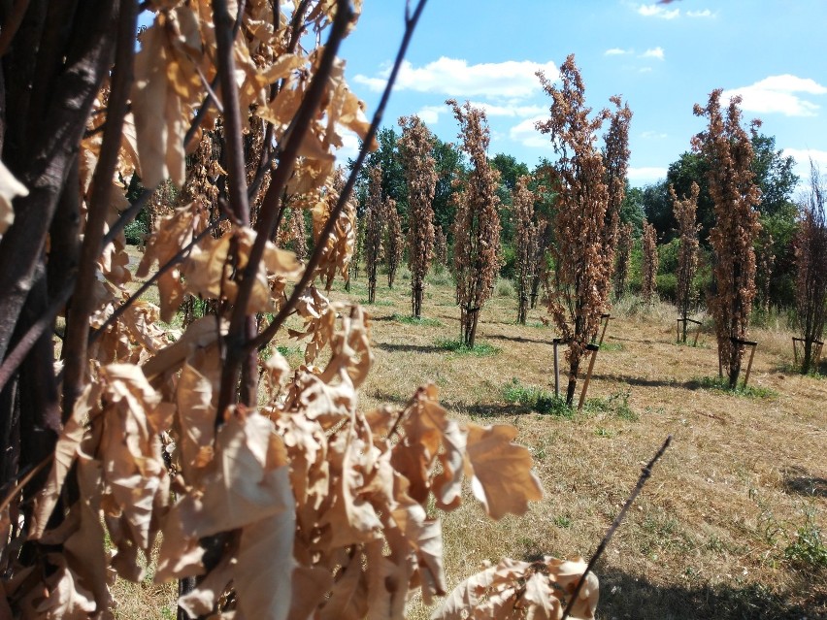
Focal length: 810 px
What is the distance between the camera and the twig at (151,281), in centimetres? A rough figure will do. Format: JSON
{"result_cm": 57}
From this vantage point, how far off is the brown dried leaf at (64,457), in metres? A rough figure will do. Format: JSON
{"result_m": 0.53}
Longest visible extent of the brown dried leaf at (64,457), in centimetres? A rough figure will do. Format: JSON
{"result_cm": 11}
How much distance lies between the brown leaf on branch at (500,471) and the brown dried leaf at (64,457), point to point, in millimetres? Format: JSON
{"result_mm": 286}
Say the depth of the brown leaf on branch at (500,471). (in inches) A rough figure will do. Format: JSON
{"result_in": 21}
